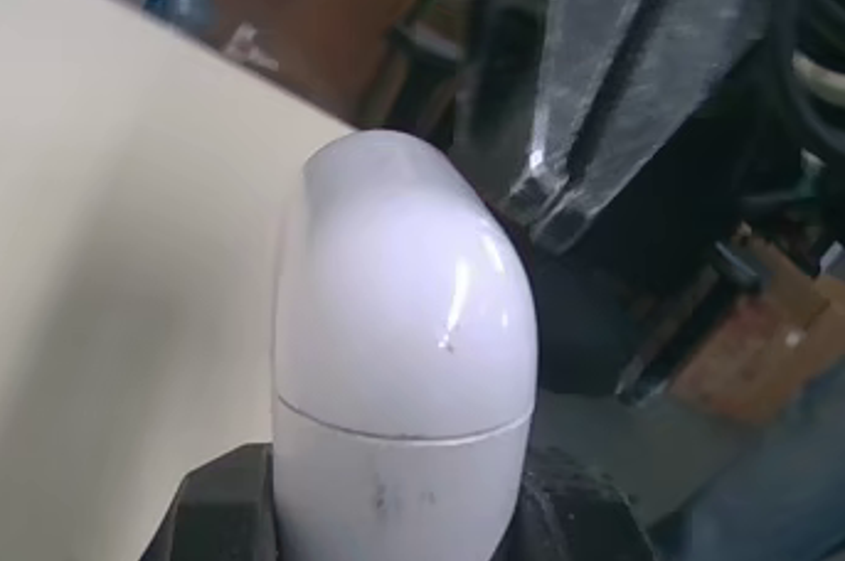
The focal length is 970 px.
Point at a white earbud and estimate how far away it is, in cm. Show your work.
Pixel: (405, 306)
Edge pixels: (274, 412), (530, 412)
Apparent size = 530 − 274 = 256 px
Physical size ≈ 1.9 cm
Depth = focal length × physical size / apparent size = 970 × 1.9 / 256 = 7.2 cm
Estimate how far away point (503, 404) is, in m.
0.071
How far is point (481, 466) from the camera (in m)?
0.071
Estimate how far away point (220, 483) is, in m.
0.079
